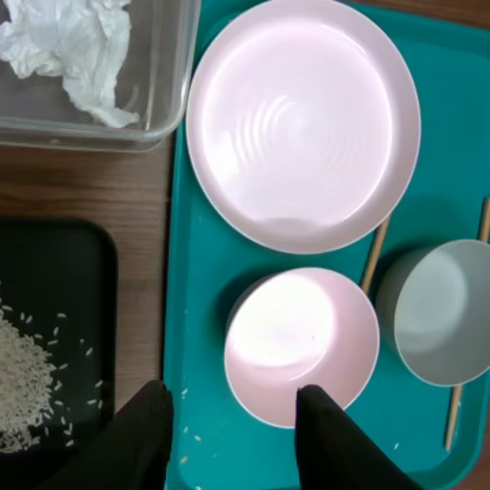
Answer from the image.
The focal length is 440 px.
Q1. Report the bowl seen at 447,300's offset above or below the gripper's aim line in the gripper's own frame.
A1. 14.7 cm down.

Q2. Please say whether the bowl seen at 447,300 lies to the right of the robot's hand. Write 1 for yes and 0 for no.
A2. 1

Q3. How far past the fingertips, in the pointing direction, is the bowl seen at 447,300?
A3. Around 26.6 cm.

